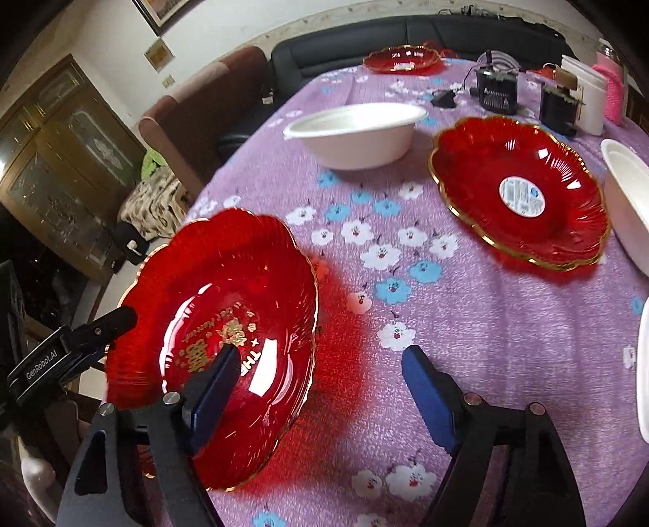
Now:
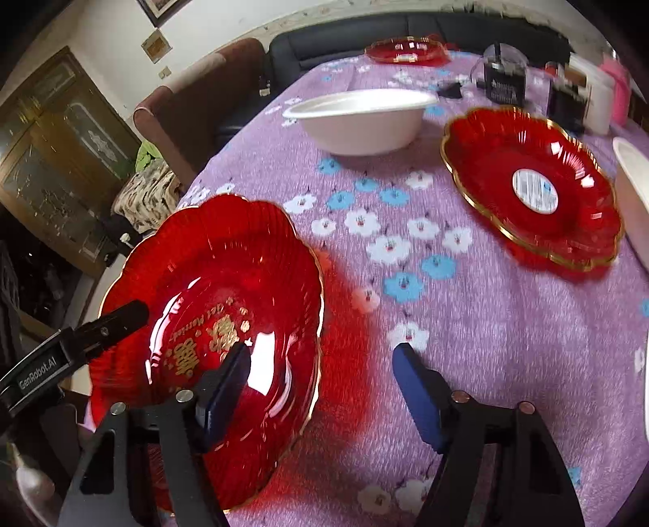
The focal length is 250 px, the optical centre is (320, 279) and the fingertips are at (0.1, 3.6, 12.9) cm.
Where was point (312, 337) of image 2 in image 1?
[309, 337]
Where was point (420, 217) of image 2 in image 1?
[409, 226]
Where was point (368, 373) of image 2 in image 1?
[360, 367]
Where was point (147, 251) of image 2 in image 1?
[159, 260]
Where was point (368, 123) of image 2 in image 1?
[362, 140]
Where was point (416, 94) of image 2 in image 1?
[409, 108]
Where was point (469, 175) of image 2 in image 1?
[456, 185]
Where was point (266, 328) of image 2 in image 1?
[271, 329]
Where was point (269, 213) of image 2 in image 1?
[272, 226]
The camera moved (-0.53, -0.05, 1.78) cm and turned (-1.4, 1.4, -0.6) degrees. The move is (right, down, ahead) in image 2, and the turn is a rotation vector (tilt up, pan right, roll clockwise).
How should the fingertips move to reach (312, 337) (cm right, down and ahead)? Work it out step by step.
Match in image 1: (309, 337)
Lens distortion: too large to triangulate
Depth by eye ~ 10.0 cm
Right of the camera = (x - centre x) * depth / focal length = (312 - 320) * 10.0 / 250 = -0.3 cm
Down from the camera = (y - centre y) * depth / focal length = (337 - 279) * 10.0 / 250 = 2.3 cm
From the fingertips = (right, down, depth) - fingertips = (-0.3, 2.3, 10.0) - (0.1, 3.6, 12.9) = (-0.4, -1.3, -2.9) cm
Would closing now pinch that exact spot? no
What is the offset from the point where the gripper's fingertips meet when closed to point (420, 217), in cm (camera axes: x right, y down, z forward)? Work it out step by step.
Match in image 1: (409, 226)
Lens distortion: small
Without the rotation = (409, 226) rotated by (1.4, -1.4, 0.6) degrees = (403, 221)
Parallax in x = 403 - 420 = -17 px
Pixels from centre = 403 - 320 = 83 px
Depth = (focal length * move right - pixels from centre * move ahead) / parallax = (250 * (-0.53) - 83 * 1.78) / (-17) = (-132.5 - 147.74) / (-17) = -280.24 / (-17) = 16.5 cm
Right of the camera ~ 7.1 cm
Down from the camera ~ -4.5 cm
From the fingertips = (right, down, depth) - fingertips = (7.1, -4.5, 16.5) - (0.1, 3.6, 12.9) = (7.0, -8.1, 3.6) cm
Would closing now pinch that exact spot? no
